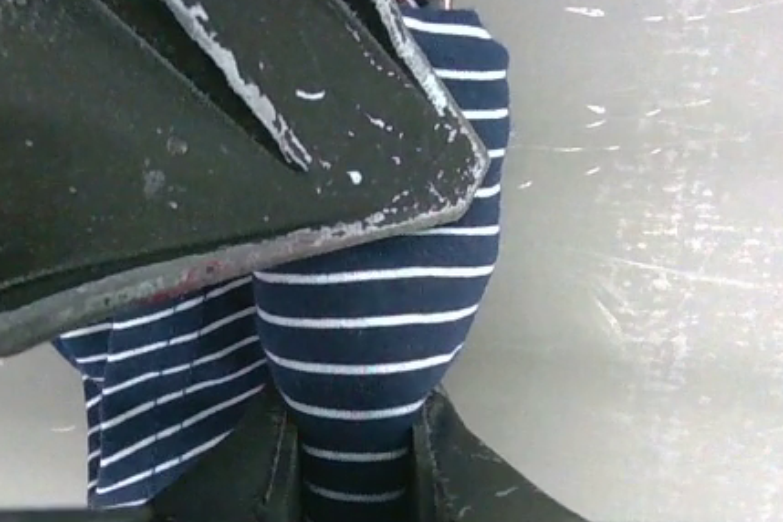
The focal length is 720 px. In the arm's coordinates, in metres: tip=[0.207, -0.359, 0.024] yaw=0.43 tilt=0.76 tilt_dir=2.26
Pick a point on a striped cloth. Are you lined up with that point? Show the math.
Striped cloth: at (353, 331)
Where the gripper would land if it went straight down: (370, 376)
Offset right in the picture ≈ 0.010 m (measured in the arm's xy plane; from this camera angle, the point appears left of the landing spot)
Offset up in the picture ≈ 0.020 m
Picture right, in the arm's axes = (cos(yaw), sin(yaw)) = (cos(0.43), sin(0.43)) = (0.909, 0.417)
Picture up, in the arm's axes = (-sin(yaw), cos(yaw)) = (-0.417, 0.909)
Move = offset right · picture right + offset up · picture up = 0.010 · (0.909, 0.417) + 0.020 · (-0.417, 0.909) = (0.001, 0.022) m
Goal = tip + move = (0.207, -0.359) + (0.001, 0.022) = (0.208, -0.337) m
Distance to move = √(0.001² + 0.022²) = 0.022 m
Lined up (within 0.02 m)? 0.022 ≥ 0.02, so no
